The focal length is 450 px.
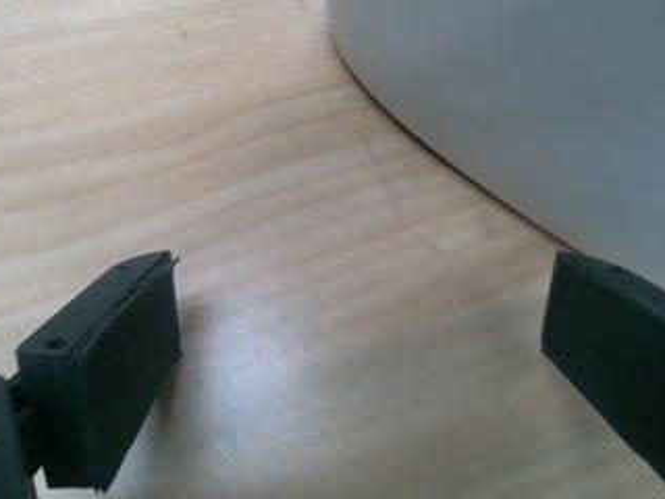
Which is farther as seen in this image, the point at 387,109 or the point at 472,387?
the point at 387,109

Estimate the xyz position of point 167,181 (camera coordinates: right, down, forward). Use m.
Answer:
(-0.045, -0.019, 0.122)

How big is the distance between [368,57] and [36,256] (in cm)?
10.4

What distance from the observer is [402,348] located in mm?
106

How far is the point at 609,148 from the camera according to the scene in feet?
0.331

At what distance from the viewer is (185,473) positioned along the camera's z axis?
0.091 metres

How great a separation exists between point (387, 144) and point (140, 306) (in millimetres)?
86

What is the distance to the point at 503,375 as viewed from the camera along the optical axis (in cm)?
10.5

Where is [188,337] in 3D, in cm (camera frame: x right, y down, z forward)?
(-3.4, 2.1, 10.3)

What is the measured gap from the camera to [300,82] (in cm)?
14.1

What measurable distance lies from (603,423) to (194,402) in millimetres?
90

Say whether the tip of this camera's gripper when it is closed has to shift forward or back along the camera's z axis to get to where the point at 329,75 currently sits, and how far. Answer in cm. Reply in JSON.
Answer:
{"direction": "forward", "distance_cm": 3.0}

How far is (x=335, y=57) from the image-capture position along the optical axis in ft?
0.484

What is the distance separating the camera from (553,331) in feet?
0.308

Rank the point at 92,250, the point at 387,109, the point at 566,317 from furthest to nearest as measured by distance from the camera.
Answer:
the point at 387,109 → the point at 92,250 → the point at 566,317

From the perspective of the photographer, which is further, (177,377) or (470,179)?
(470,179)

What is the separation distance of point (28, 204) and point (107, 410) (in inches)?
3.12

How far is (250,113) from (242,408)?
0.084 m

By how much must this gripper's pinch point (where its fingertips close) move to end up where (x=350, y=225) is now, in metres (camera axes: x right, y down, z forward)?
(0.000, -0.014, 0.005)

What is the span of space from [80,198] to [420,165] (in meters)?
0.094

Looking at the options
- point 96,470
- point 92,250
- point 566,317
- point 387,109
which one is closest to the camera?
point 96,470

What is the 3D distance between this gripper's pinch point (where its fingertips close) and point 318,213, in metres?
0.020

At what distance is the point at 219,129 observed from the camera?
0.131 meters

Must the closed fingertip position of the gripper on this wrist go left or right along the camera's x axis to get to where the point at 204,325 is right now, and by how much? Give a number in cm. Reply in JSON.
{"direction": "left", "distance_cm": 3.4}

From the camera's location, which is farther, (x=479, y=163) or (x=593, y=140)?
(x=479, y=163)

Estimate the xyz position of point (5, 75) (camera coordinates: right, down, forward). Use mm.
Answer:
(-102, -54, 135)

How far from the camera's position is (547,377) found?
0.105 metres
